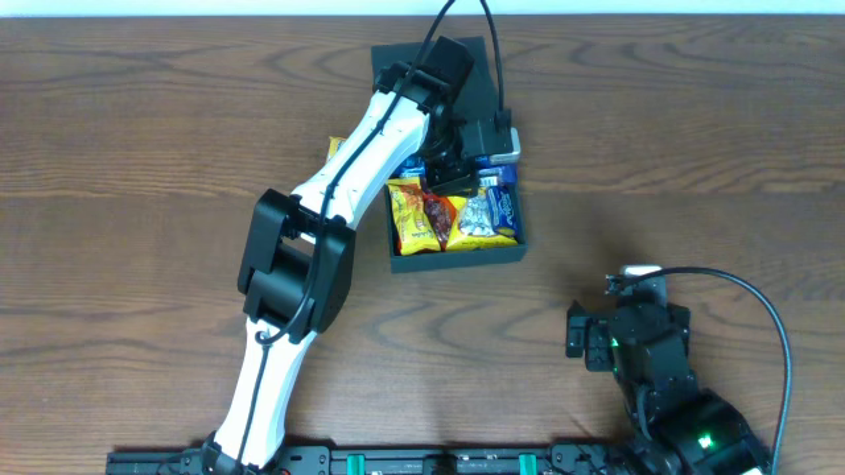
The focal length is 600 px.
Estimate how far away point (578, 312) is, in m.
0.713
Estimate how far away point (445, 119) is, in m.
0.692
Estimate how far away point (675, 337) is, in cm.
55.3
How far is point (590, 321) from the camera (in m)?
0.695
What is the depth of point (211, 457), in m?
0.677
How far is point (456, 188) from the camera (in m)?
0.818
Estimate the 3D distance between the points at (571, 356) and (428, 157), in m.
0.308
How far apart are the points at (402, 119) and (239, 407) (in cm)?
34.8
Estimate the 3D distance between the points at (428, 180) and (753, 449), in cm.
48.3
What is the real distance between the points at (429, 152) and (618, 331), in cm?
32.6
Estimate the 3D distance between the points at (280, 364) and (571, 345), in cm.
34.3
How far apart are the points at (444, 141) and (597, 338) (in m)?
0.301
